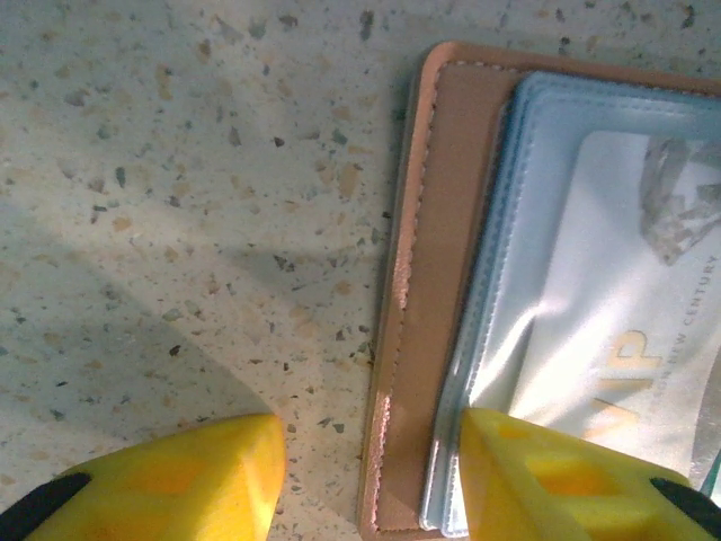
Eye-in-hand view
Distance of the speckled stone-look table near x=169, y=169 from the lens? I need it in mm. Maybe 71 millimeters.
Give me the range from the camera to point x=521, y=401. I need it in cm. Around 9 centimeters.
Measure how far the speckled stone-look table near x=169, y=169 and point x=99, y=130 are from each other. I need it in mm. About 11 millimeters.
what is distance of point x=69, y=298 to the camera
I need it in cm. About 7 centimeters.
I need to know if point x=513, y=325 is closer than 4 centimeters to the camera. No
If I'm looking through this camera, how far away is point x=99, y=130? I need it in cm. 7 centimeters or so.
